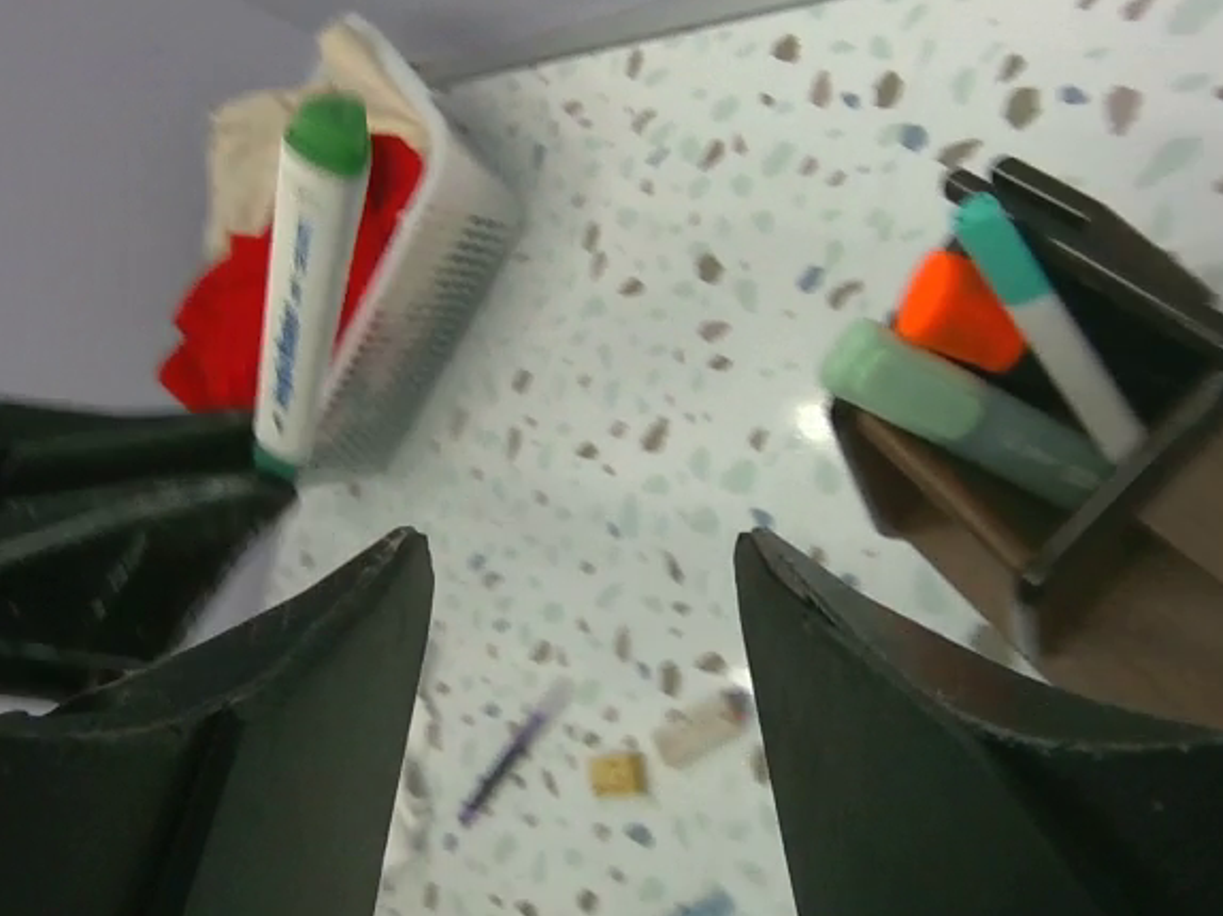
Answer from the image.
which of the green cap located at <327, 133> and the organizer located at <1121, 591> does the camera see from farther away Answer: the organizer
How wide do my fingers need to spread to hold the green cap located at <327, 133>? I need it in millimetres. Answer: 12 mm
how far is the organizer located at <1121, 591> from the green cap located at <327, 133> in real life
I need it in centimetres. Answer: 23.4 cm
